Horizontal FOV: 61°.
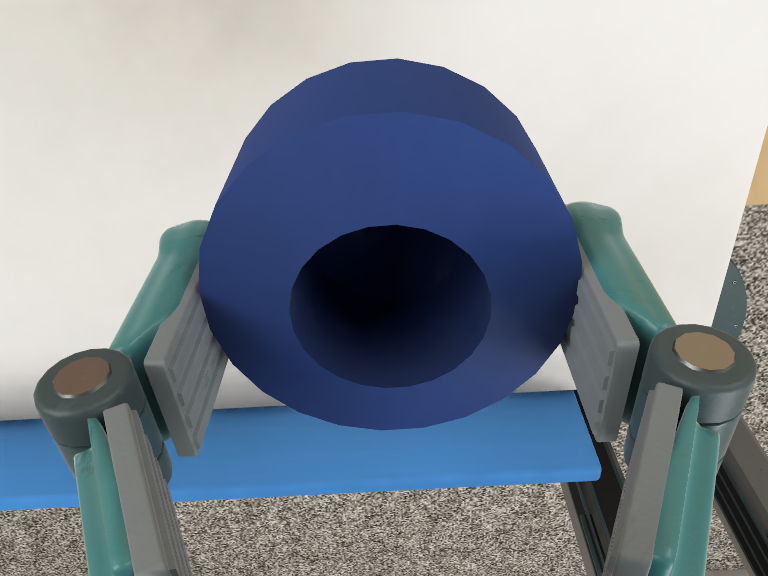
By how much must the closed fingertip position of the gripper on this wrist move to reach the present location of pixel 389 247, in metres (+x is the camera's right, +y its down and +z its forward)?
(0.000, -0.008, 0.006)

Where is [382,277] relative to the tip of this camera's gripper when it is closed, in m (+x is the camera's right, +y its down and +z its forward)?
(-0.002, -0.002, 0.011)

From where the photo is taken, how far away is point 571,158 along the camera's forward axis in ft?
0.694

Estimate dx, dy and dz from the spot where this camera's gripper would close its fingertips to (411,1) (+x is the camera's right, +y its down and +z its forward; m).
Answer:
(0.006, -0.080, 0.048)

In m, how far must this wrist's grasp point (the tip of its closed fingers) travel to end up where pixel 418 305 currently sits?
0.012

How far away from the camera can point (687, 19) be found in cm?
18.8

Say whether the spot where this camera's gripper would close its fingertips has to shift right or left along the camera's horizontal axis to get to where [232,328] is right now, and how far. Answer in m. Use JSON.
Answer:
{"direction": "left", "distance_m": 0.030}

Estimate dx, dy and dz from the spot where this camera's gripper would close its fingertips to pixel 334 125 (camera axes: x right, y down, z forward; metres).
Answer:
(-0.009, -0.024, -0.036)

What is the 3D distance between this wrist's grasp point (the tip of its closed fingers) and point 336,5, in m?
0.094

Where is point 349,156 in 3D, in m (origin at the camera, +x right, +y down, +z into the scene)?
(-0.005, -0.021, 0.102)

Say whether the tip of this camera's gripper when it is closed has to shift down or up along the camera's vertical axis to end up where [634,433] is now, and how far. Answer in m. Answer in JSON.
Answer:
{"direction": "down", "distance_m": 0.025}

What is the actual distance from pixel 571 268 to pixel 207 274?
0.213 ft

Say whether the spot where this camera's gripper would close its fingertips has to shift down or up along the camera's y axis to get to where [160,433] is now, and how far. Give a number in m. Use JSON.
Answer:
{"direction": "down", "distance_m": 0.027}

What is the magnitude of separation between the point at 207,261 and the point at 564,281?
6.4 centimetres

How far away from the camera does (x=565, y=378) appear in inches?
10.46

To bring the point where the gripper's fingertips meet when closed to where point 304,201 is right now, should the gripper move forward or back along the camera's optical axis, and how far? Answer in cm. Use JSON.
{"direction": "back", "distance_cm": 3.1}

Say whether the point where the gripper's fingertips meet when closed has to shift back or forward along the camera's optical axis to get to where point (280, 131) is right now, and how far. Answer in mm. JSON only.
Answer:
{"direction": "back", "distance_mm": 29}

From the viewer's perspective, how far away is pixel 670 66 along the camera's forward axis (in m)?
0.195

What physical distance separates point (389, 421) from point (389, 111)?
66 millimetres

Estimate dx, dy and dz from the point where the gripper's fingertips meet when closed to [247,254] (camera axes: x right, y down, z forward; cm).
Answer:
(-2.5, -0.5, -2.5)
